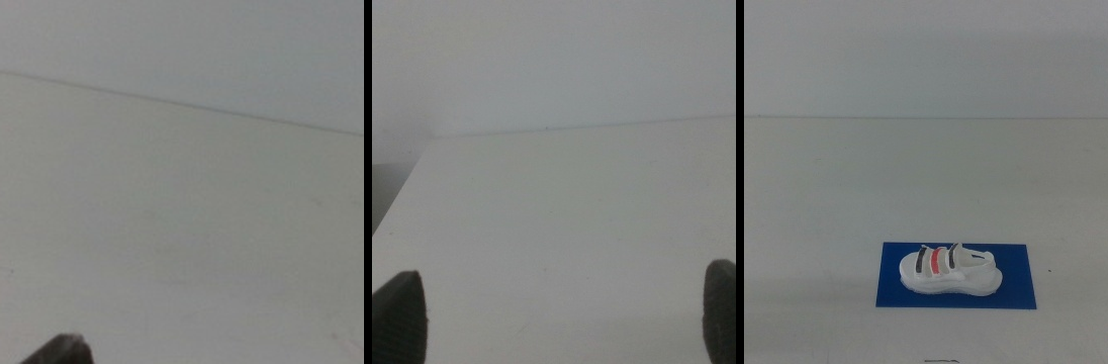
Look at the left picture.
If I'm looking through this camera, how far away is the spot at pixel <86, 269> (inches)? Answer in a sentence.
In camera coordinates, the spot at pixel <86, 269> has a depth of 21.2 in.
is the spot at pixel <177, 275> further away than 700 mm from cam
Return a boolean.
False
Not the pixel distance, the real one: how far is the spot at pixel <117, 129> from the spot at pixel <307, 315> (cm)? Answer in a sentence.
The distance separating the spot at pixel <117, 129> and the spot at pixel <307, 315> is roughly 24.4 cm.
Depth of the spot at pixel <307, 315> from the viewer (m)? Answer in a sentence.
The spot at pixel <307, 315> sits 0.507 m from the camera.
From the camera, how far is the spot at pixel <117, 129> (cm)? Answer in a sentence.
Seen from the camera, the spot at pixel <117, 129> lies at a depth of 65.1 cm.
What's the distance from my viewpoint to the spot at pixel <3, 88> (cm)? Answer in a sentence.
The depth of the spot at pixel <3, 88> is 68.8 cm.
